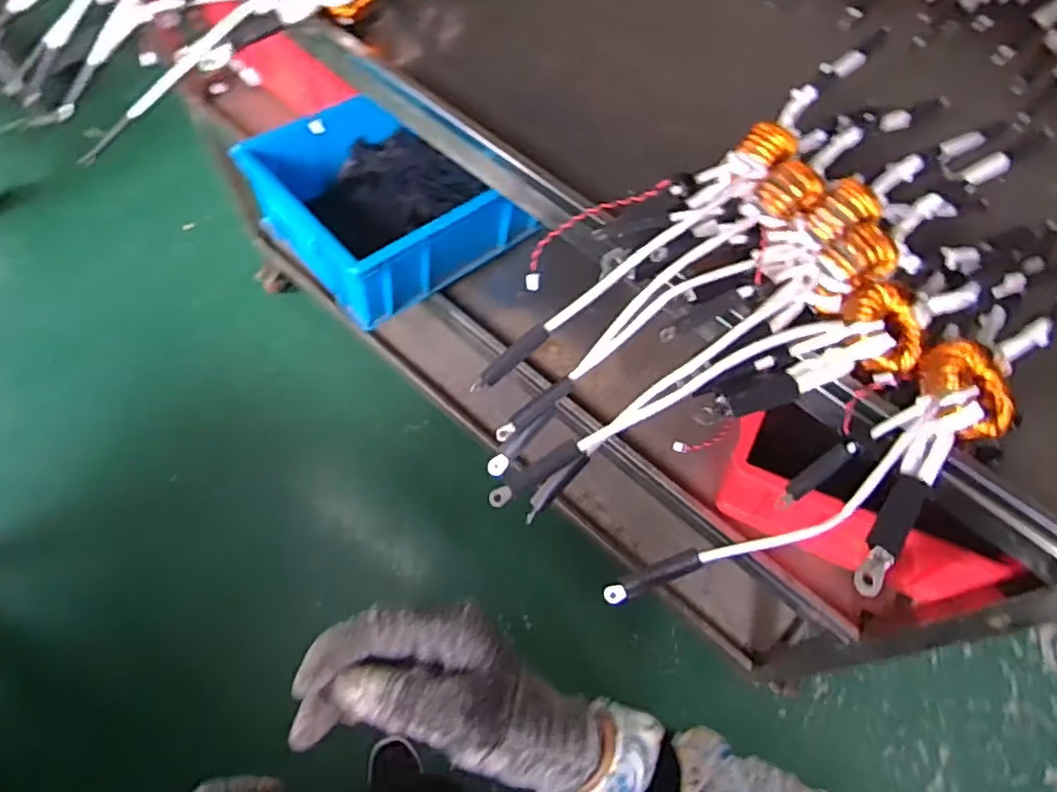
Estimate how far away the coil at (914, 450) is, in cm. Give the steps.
Opposite edges: (610, 605), (974, 341)
Real size ≈ 34.0 cm
Size in the image = √((974 − 610)² + (605 − 341)²) = 450 px
Focal length ≈ 670 px
Distance from the camera = focal length × real size / size in the image = 670 × 34.0 / 450 = 50.6 cm
